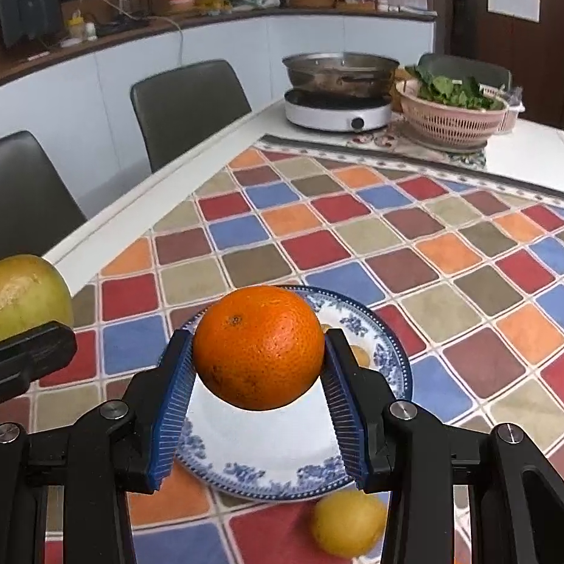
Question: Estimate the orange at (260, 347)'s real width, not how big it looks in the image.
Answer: About 3.8 cm.

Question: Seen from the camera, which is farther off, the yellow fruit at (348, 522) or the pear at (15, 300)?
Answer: The yellow fruit.

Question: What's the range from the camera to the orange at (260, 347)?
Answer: About 9.6 cm.

